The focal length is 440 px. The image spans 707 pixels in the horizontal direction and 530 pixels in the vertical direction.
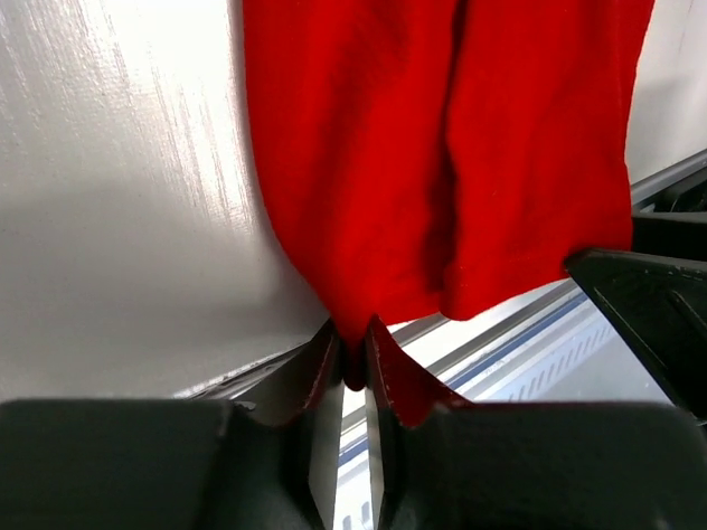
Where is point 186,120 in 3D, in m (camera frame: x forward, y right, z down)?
(0.095, -0.036, -0.031)

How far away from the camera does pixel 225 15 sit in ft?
0.299

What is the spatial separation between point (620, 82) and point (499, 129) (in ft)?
0.222

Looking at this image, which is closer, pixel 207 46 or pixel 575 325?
pixel 207 46

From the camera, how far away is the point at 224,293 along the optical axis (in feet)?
0.388

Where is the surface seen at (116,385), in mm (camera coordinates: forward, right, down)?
(111, -61, 31)

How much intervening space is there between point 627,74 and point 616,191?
0.158 feet

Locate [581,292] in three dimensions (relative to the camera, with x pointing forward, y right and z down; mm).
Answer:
(267, 140, 17)

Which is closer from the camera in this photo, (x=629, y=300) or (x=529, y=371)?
(x=629, y=300)

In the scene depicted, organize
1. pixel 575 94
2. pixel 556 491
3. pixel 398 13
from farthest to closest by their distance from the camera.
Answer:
pixel 575 94 → pixel 398 13 → pixel 556 491

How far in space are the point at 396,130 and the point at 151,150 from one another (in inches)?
2.64

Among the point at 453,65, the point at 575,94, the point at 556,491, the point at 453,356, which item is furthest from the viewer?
the point at 453,356

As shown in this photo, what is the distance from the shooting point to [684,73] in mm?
231

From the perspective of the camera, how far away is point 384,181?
13.2cm

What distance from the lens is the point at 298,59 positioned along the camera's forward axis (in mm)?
103

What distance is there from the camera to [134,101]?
88mm

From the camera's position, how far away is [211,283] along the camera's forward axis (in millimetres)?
115

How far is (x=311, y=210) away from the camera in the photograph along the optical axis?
122 millimetres

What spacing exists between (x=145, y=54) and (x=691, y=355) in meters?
0.210

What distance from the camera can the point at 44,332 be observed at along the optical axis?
9.7 cm

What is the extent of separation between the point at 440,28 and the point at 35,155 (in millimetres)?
105

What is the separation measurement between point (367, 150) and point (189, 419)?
0.101 meters

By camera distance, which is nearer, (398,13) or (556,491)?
(556,491)
